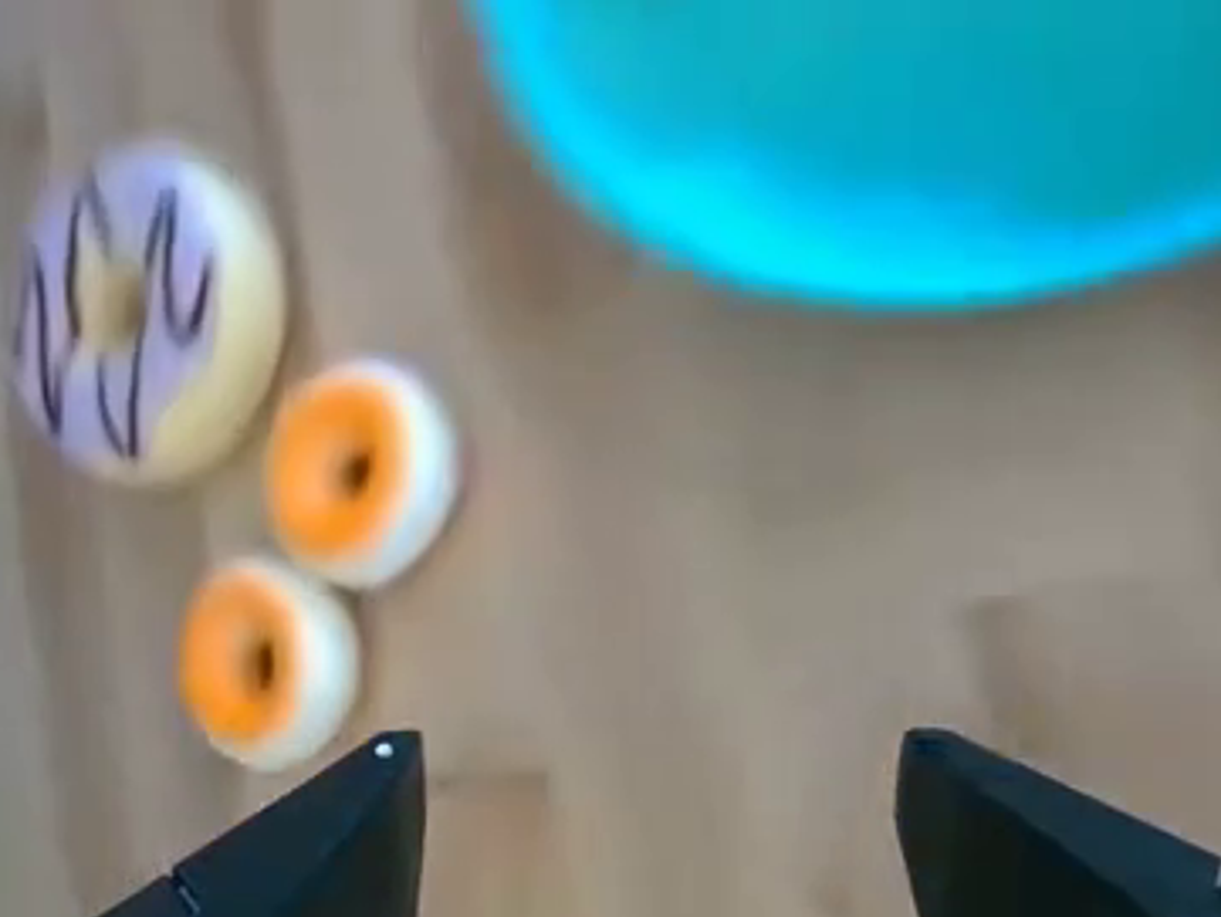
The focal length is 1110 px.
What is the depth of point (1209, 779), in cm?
16.8
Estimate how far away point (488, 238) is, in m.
0.24
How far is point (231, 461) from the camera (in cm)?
27.7
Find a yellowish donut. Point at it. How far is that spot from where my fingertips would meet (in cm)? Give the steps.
Where the fingertips would meet: at (685, 791), depth ~ 10.9 cm
Yellowish donut: at (153, 272), depth ~ 25.4 cm
Forward = object depth - fingertip depth = 25.4 - 10.9 = 14.5 cm
Right of the fingertips ~ -10.9 cm
Down from the fingertips ~ -9.5 cm
Straight-line distance = sqrt(forward**2 + right**2 + down**2) = sqrt(14.5**2 + (-10.9)**2 + (-9.5)**2) = 20.5 cm
